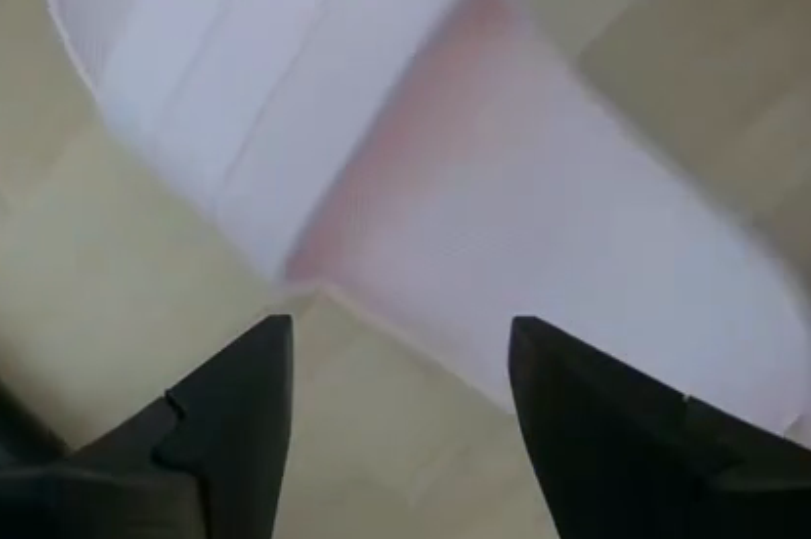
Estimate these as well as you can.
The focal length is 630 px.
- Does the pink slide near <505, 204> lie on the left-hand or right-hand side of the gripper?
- right
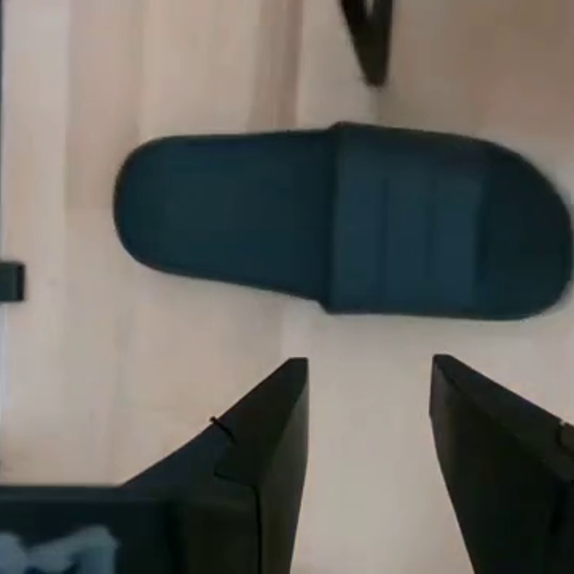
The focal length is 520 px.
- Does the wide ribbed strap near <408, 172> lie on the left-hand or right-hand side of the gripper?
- right
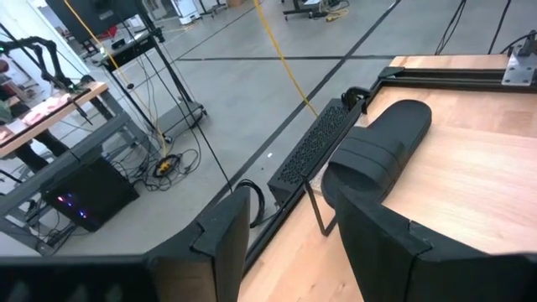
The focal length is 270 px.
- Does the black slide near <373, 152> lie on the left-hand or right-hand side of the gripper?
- right
